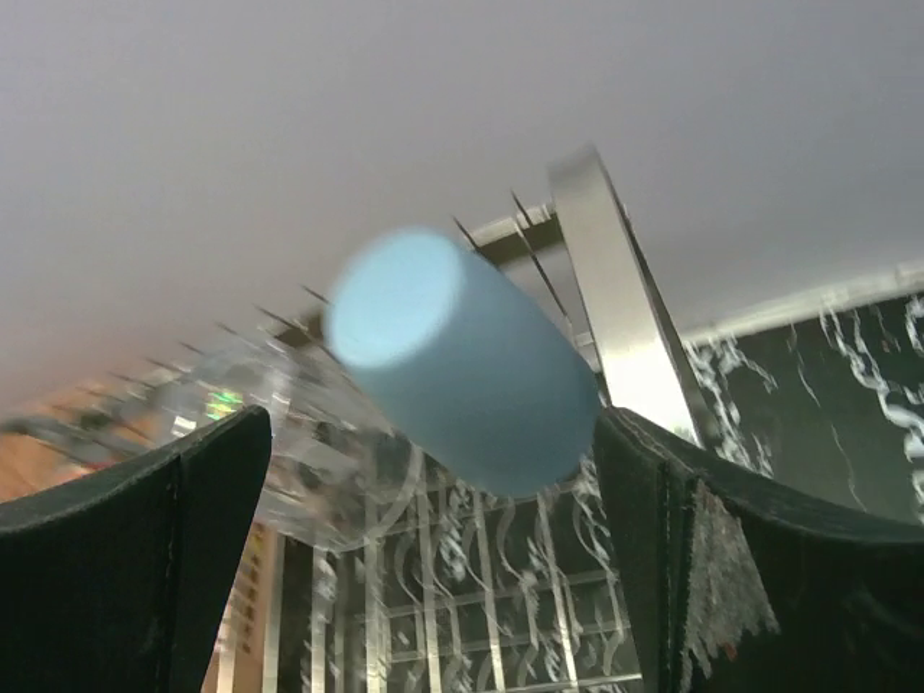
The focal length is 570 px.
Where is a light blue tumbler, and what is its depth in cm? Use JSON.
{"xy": [459, 360], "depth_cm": 17.4}
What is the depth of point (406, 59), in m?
0.353
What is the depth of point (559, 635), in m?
0.523
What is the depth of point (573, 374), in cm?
21.3
